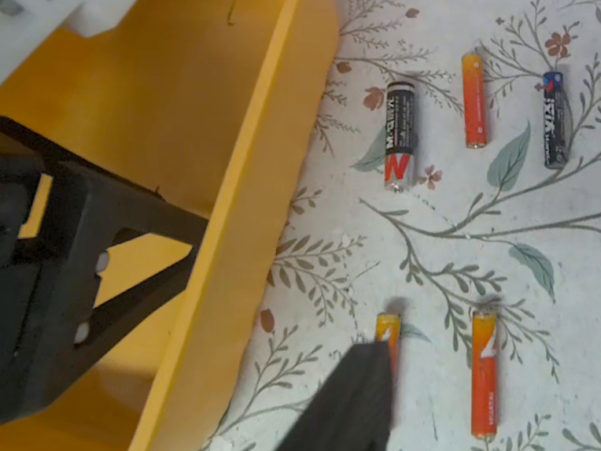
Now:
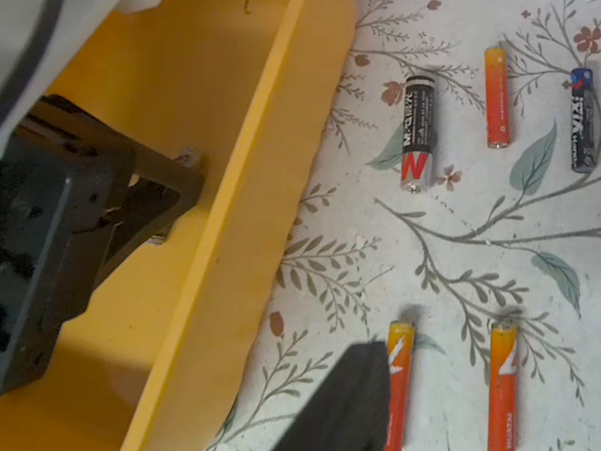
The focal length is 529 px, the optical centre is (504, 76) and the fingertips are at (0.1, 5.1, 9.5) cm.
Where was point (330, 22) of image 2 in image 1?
[317, 32]
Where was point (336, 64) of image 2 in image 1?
[322, 71]
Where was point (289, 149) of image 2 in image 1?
[281, 154]
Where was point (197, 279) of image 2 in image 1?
[199, 286]
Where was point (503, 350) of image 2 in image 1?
[484, 336]
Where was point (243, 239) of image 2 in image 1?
[241, 243]
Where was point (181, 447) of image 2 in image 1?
[181, 444]
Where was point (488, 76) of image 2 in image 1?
[465, 81]
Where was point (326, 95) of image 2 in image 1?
[312, 102]
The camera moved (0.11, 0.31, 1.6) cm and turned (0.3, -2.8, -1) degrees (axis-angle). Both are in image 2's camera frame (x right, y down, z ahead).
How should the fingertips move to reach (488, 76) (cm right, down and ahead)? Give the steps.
In image 1: (465, 81)
Lens distortion: small
Without the rotation = (465, 81) rotated by (-0.3, 2.8, 1) degrees = (491, 83)
Parallax in y = 83 − 76 = 7 px, too small to triangulate
Estimated depth ≈ 24.3 cm
Right of the camera = (x − centre x) × depth / focal length = (488 − 504) × 24.3 / 529 = -0.7 cm
Down from the camera = (y − centre y) × depth / focal length = (76 − 76) × 24.3 / 529 = 0.0 cm
From the fingertips = (right, down, depth) − fingertips = (-0.7, 0.0, 24.3) − (0.1, 5.1, 9.5) = (-0.8, -5.1, 14.8) cm
Would the fingertips close on that exact spot? no
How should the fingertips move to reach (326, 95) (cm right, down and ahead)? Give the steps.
In image 1: (312, 102)
Lens distortion: small, but non-square pixels can throw off triangulation
Estimated depth ≈ 24.2 cm
Right of the camera = (x − centre x) × depth / focal length = (326 − 504) × 24.2 / 529 = -8.1 cm
Down from the camera = (y − centre y) × depth / focal length = (95 − 76) × 24.2 / 529 = 0.9 cm
From the fingertips = (right, down, depth) − fingertips = (-8.1, 0.9, 24.2) − (0.1, 5.1, 9.5) = (-8.2, -4.2, 14.7) cm
Would the fingertips close on that exact spot? no
